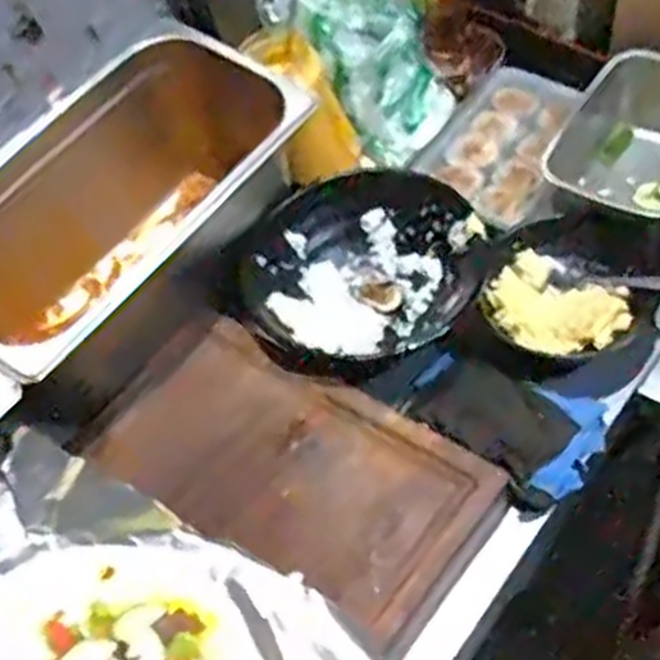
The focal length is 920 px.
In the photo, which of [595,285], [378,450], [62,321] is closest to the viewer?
[378,450]

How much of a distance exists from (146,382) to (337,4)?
0.366 metres

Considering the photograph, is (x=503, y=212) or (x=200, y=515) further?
(x=503, y=212)

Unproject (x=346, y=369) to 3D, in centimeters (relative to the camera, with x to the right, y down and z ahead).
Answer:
(1.4, 3.2, 72.1)

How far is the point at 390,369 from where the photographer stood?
2.353 feet

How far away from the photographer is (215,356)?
0.739m

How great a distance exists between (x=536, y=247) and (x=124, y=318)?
0.339 meters

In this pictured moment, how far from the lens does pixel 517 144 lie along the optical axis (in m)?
0.873

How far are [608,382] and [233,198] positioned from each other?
340 mm

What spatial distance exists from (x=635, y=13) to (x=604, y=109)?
0.274 feet

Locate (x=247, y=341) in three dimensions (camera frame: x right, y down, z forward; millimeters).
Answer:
(-63, 11, 743)

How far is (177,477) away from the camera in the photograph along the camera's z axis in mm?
679

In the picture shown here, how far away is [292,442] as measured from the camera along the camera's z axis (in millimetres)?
676

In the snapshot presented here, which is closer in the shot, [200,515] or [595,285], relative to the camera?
[200,515]

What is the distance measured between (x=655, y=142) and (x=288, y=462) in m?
0.464

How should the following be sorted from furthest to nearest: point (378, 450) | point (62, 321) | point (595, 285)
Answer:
point (62, 321) > point (595, 285) > point (378, 450)

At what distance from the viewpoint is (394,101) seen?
34.63 inches

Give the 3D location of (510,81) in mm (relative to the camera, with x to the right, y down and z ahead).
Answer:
(176, -237, 909)

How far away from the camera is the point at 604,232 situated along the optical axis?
0.741 meters

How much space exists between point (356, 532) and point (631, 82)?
499mm

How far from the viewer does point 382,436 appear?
673 millimetres

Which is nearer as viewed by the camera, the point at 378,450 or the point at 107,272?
the point at 378,450

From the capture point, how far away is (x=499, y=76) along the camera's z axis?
2.987 ft
